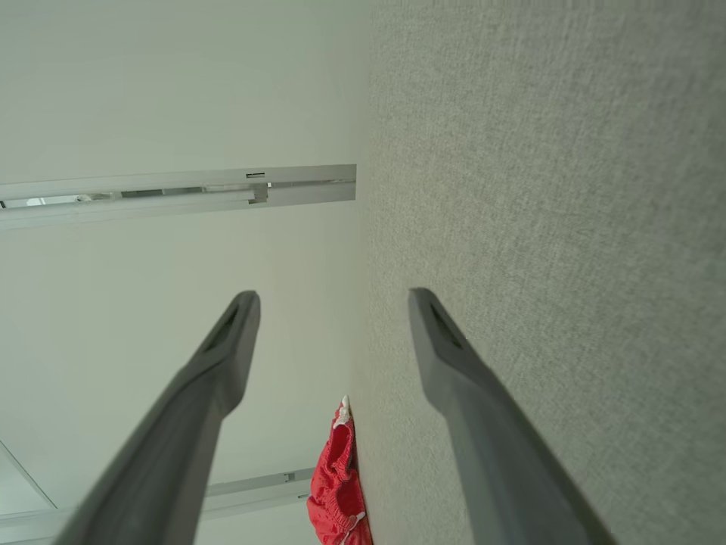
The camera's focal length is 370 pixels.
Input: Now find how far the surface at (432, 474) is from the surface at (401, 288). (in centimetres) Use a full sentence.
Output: The distance from the surface at (401, 288) to the surface at (432, 474) is 13.5 centimetres.
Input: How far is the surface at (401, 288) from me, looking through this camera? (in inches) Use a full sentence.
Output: The surface at (401, 288) sits 11.4 inches from the camera.
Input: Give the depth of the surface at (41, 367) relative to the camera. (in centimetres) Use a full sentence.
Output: The surface at (41, 367) appears at a camera distance of 74.7 centimetres.
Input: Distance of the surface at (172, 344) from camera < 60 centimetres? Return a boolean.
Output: false
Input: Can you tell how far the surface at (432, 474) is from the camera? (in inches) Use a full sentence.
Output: From the lens, the surface at (432, 474) is about 10.7 inches away.
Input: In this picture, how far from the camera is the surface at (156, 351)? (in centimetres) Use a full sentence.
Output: The surface at (156, 351) has a depth from the camera of 82.5 centimetres.
